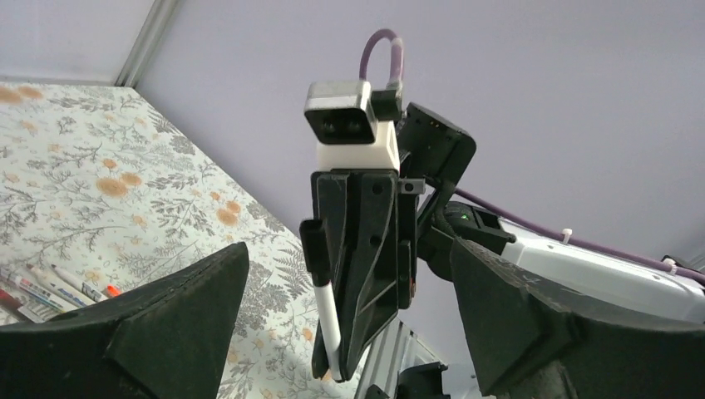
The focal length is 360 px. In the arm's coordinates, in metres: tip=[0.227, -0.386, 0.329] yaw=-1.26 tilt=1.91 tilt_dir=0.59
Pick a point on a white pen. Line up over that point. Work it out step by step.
White pen: at (69, 278)
Going straight down, the gripper lands: below the picture
Gap right in the picture ~ -0.143 m
Gap up in the picture ~ 0.182 m
Picture right, in the arm's axes = (cos(yaw), sin(yaw)) = (cos(-1.26), sin(-1.26)) = (0.306, -0.952)
Picture up, in the arm's axes = (-sin(yaw), cos(yaw)) = (0.952, 0.306)
Move = gap right * picture right + gap up * picture up = -0.143 * (0.306, -0.952) + 0.182 * (0.952, 0.306) = (0.130, 0.192) m
New position = tip + move = (0.227, -0.386) + (0.130, 0.192) = (0.357, -0.194) m
Distance to move = sqrt(0.130**2 + 0.192**2) = 0.232 m
Lined up before the move (within 0.02 m)? 0.232 >= 0.02, so no
